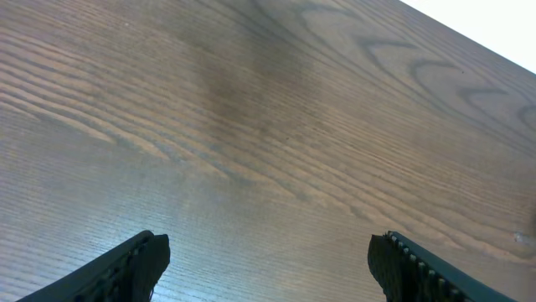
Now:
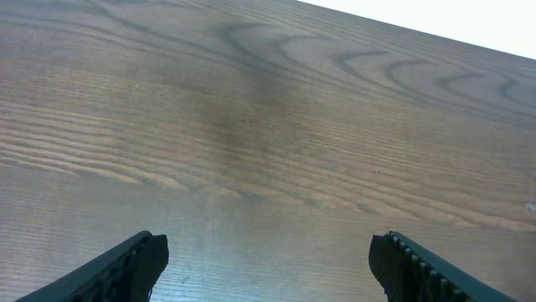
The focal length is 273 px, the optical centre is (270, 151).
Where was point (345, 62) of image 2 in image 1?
[369, 48]
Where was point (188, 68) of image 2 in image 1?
[192, 16]
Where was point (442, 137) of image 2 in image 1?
[451, 152]
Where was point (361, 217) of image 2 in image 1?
[351, 221]
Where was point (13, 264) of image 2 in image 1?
out of view
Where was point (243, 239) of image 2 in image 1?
[222, 225]
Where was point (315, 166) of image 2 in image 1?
[314, 158]
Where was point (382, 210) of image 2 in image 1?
[374, 217]
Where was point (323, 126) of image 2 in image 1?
[332, 115]
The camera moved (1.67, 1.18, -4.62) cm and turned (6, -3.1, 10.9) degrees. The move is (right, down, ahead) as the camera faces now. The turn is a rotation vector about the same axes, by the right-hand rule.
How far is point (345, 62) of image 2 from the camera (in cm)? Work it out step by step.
In image 1: (369, 48)
Lens distortion: small
Without the rotation = (369, 48) rotated by (-6, 3.1, -10.9) degrees = (364, 60)
Shift in x = 364 - 345 = 19 px
Pixels from centre = 364 - 270 = 94 px
Depth = (focal length * move right - pixels from centre * move ahead) / shift = (273 * 1.67 - 94 * (-4.62)) / 19 = (455.91 - (-434.28)) / 19 = 890.19 / 19 = 46.9 cm
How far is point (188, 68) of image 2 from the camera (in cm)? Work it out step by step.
In image 1: (192, 16)
Lens distortion: small
Without the rotation = (192, 16) rotated by (-6, 3.1, -10.9) degrees = (191, 66)
Shift in x = 191 - 188 = 3 px, too small to triangulate
Depth by eye ≈ 40.4 cm
